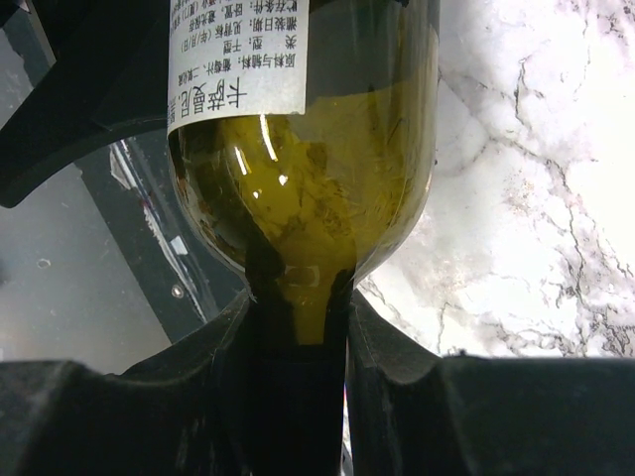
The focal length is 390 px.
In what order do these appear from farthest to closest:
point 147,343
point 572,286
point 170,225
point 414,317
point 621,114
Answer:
1. point 147,343
2. point 170,225
3. point 414,317
4. point 572,286
5. point 621,114

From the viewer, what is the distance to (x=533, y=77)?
18.3 centimetres

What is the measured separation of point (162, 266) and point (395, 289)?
8.09 inches

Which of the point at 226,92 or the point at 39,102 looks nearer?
the point at 226,92

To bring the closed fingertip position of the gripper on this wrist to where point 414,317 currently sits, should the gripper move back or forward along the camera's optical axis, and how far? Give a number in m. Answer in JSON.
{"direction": "forward", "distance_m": 0.105}

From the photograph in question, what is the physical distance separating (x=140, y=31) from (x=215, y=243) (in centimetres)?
8.4

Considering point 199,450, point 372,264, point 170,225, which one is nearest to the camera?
point 199,450

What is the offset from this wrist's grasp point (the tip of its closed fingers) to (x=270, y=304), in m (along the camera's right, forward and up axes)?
(-0.008, -0.044, 0.002)

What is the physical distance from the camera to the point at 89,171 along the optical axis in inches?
13.25

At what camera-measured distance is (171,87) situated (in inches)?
3.66

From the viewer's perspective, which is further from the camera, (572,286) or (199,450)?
(572,286)

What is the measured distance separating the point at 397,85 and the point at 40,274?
1.590 ft

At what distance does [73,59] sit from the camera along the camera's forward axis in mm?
122

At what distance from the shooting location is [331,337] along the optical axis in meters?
0.108

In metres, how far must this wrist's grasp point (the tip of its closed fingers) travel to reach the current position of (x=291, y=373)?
0.045

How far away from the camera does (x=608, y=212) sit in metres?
0.189

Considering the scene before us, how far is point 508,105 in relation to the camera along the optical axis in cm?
19.1

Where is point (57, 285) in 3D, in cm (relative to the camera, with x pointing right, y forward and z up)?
(-29.0, 42.3, -4.9)

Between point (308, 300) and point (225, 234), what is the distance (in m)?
0.027

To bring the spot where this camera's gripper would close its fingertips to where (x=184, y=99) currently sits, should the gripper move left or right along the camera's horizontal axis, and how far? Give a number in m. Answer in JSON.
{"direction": "left", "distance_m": 0.025}

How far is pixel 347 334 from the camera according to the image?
105 mm

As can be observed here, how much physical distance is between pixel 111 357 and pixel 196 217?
0.408 meters

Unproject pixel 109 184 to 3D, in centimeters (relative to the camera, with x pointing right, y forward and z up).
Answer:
(-18.1, 33.2, 4.8)

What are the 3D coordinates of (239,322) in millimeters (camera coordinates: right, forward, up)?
(-21, 101, -21)

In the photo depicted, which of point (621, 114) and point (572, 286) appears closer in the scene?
point (621, 114)

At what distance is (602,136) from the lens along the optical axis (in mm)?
179
